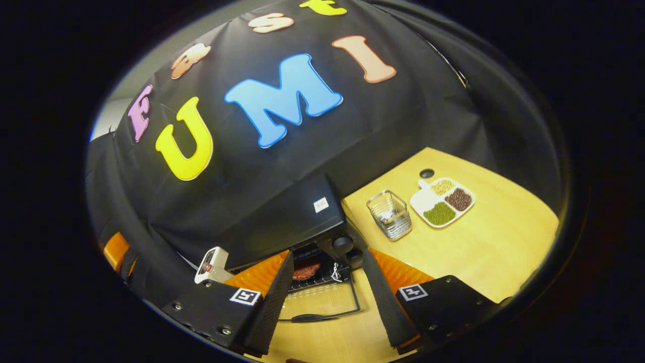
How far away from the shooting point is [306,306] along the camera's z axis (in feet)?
0.986

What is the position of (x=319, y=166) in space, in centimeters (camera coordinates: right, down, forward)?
(-1.2, -7.3, 53.6)

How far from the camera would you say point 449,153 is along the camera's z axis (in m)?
0.560

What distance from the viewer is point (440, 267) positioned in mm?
223

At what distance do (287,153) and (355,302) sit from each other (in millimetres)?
511

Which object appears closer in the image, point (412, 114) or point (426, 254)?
point (426, 254)

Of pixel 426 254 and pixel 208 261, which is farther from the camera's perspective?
pixel 208 261

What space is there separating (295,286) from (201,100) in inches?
28.60

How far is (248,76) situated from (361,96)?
1.266 ft

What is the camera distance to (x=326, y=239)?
26.2cm

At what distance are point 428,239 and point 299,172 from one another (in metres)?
0.447

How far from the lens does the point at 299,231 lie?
0.281m

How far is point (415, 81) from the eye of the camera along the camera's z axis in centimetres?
43.2

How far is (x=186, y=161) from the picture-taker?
1.417 feet

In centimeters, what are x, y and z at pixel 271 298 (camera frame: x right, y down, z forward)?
(-3.0, 7.5, 6.8)

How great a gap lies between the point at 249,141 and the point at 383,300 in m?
0.539

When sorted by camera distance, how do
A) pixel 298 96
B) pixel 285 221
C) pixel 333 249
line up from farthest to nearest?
pixel 298 96 > pixel 285 221 > pixel 333 249

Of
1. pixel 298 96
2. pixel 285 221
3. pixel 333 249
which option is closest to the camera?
pixel 333 249

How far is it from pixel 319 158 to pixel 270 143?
0.555 ft

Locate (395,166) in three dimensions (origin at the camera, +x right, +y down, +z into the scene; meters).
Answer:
(0.284, -0.085, 0.586)

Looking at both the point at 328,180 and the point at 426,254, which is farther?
the point at 328,180

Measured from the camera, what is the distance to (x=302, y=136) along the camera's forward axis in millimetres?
488

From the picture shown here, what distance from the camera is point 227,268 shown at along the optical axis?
28.3 cm
